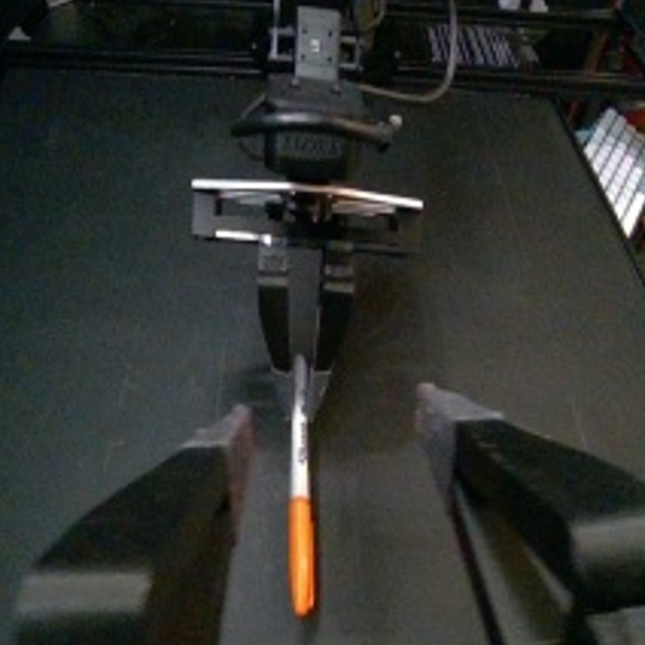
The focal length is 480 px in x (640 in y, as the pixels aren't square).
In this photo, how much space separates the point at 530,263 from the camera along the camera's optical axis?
16.68 inches

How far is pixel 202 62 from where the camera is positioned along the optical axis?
59.5 cm

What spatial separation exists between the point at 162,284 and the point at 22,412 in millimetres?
122

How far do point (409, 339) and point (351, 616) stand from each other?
0.165 m

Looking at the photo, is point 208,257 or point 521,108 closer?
point 208,257

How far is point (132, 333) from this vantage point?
0.364 m

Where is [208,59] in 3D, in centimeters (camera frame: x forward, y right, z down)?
(59.6, -14.1, -24.4)

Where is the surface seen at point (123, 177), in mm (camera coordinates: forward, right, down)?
(456, -190, -103)

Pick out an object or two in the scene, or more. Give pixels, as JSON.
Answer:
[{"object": "pen", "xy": [299, 500]}]

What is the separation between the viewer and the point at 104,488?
0.302 metres

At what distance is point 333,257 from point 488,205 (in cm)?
23.5

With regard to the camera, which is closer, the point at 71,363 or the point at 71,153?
the point at 71,363

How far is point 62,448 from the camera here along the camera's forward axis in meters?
0.315

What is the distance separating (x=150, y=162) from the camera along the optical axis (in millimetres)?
470

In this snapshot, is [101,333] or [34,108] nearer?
[101,333]

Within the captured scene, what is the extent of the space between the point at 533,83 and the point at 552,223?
223mm

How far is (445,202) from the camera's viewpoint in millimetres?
465

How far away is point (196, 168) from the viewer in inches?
18.50
